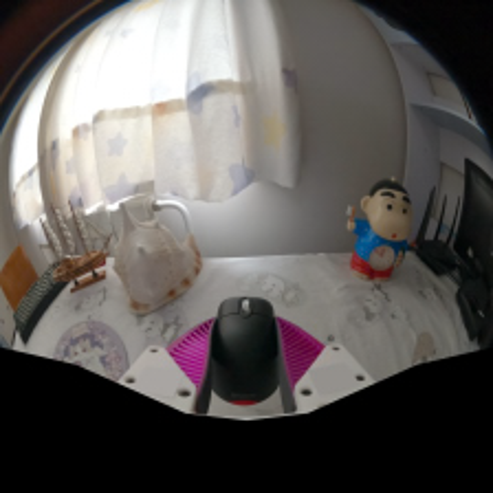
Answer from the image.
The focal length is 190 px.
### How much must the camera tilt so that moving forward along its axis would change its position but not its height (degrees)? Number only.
33

